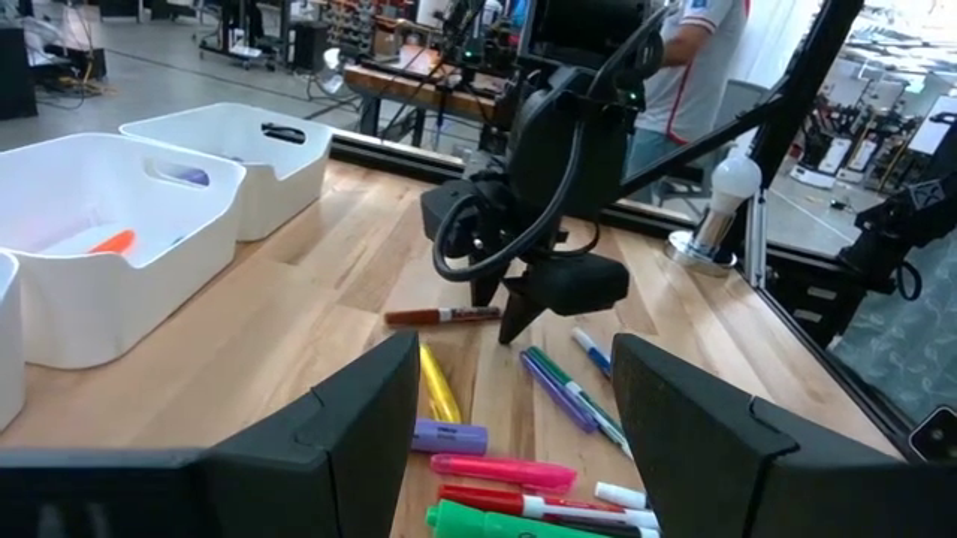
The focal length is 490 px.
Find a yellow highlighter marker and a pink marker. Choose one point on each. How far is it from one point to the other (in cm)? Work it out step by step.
Yellow highlighter marker: at (446, 413), depth ~ 31.5 cm
Pink marker: at (546, 477), depth ~ 28.5 cm
Offset across the image ~ 6.8 cm
Depth offset = 31.5 - 28.5 = 3.0 cm
Straight-line distance = sqrt(offset across the image**2 + depth offset**2) = sqrt(6.8**2 + 3.0**2) = 7.4 cm
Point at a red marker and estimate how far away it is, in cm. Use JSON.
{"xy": [557, 510], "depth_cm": 26.5}
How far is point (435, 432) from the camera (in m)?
0.290
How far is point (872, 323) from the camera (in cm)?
228.0
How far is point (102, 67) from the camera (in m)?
3.724
